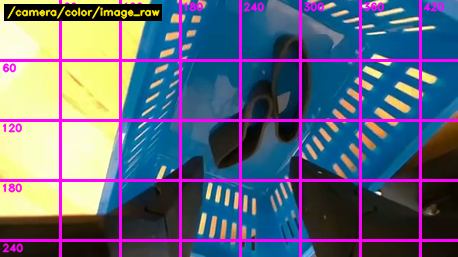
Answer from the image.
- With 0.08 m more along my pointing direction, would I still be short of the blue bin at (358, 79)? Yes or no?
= No
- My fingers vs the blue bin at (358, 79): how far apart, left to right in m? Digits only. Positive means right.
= 0.062
